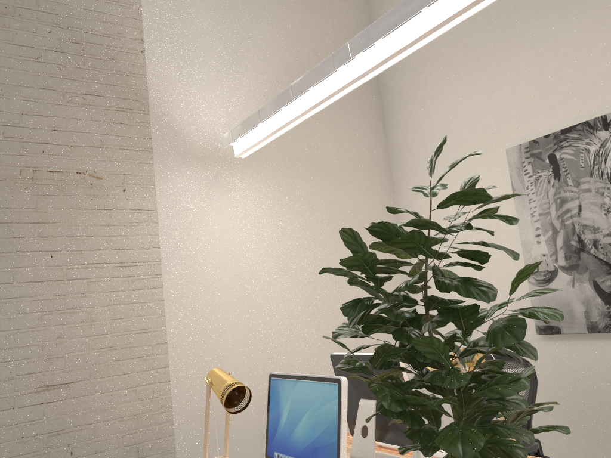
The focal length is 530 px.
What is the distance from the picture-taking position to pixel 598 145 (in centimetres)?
293

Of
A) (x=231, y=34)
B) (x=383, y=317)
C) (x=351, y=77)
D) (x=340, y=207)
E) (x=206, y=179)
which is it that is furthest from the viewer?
(x=340, y=207)

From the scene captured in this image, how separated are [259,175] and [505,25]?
6.17 feet

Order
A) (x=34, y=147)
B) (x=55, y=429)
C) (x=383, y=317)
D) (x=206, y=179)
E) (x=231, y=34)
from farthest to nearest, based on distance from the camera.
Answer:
(x=231, y=34)
(x=206, y=179)
(x=34, y=147)
(x=55, y=429)
(x=383, y=317)

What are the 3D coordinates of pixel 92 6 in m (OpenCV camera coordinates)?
(-1.26, -1.37, 3.13)

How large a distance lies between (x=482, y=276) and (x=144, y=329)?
7.30 ft

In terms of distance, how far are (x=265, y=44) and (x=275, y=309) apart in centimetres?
190

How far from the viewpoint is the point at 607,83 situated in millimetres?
2929

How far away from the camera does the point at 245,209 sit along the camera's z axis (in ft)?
11.4

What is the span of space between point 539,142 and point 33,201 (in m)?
2.91

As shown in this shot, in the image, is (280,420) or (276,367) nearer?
(280,420)

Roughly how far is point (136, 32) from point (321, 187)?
1597mm

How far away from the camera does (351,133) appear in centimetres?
414

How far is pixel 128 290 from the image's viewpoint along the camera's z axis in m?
2.97

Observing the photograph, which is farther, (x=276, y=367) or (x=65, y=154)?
(x=276, y=367)

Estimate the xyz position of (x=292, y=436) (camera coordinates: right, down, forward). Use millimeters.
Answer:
(-49, 727, 1926)

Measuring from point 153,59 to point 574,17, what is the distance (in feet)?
8.29

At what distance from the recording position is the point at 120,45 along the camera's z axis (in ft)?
10.5

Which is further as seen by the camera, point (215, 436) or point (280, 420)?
point (215, 436)

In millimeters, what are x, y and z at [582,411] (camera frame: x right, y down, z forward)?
(1608, 1014, 3070)

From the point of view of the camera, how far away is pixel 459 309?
1035 mm

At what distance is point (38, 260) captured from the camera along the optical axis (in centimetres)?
274

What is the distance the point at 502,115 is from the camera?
11.4ft
